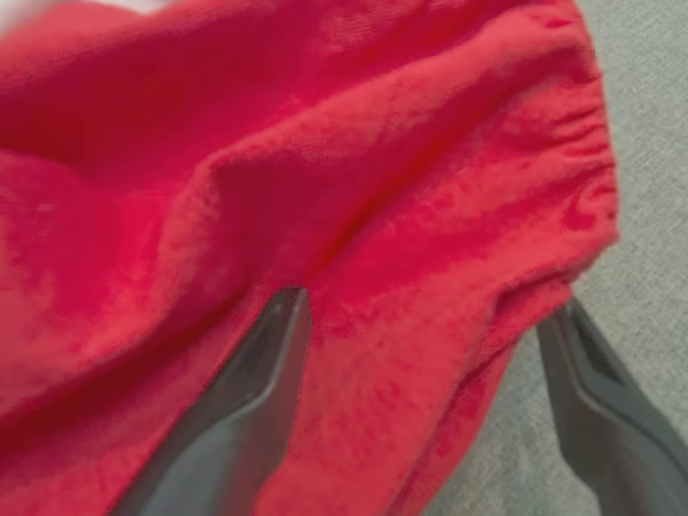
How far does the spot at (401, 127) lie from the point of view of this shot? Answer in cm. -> 9.5 cm
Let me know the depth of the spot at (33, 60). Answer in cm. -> 8.2 cm
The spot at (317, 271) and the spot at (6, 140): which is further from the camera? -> The spot at (317, 271)
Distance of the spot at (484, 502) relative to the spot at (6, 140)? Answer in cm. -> 10.6 cm
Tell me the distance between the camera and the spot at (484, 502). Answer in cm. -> 11.6 cm
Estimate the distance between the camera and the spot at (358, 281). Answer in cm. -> 10.5 cm
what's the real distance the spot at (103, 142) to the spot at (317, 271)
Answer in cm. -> 4.0 cm
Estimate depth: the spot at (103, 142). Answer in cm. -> 9.1 cm
